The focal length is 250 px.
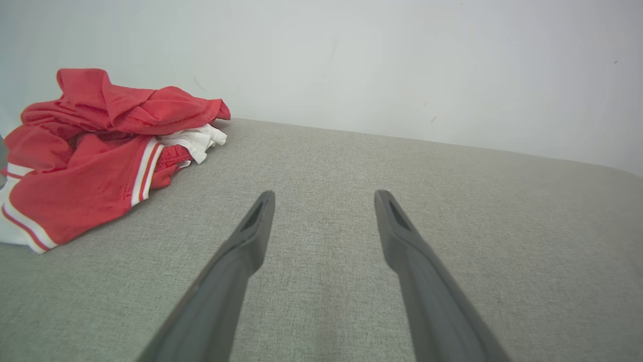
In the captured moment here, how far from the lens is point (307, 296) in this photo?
0.628 ft

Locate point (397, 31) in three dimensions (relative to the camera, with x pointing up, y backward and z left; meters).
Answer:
(0.347, -0.515, -0.160)

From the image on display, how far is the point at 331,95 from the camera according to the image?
595 mm

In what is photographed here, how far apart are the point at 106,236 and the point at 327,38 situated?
533mm

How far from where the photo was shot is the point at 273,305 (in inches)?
7.27

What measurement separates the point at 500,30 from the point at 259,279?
0.67 meters

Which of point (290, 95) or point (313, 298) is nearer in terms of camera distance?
point (313, 298)

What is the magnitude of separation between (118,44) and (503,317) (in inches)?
33.46

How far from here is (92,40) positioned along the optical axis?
53.9 centimetres

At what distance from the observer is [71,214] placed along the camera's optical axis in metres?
0.20

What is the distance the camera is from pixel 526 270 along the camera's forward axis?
0.740 ft

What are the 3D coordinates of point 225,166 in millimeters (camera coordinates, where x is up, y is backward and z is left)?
(33, -313, 125)

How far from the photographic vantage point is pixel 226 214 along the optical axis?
9.67 inches

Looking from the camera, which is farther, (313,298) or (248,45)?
(248,45)

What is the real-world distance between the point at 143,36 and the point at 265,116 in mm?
323

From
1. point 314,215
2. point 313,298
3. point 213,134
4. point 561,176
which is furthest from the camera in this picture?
point 561,176

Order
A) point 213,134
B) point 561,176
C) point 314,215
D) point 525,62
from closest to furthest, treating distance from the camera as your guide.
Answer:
point 314,215, point 213,134, point 561,176, point 525,62

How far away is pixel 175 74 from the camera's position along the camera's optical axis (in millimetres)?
580

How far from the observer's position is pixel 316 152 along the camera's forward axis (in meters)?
0.36

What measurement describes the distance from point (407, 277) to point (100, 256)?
253mm

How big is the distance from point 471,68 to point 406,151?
0.33 meters

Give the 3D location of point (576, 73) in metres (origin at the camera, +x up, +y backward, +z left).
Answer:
(0.280, -0.534, -0.593)

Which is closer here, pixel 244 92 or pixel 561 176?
pixel 561 176
